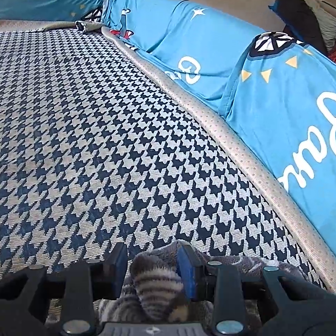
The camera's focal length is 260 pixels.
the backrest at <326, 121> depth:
27.0 cm
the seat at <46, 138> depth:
30.7 cm
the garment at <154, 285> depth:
11.9 cm
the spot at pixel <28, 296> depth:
6.1 cm
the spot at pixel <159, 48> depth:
55.3 cm
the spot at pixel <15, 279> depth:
7.1 cm
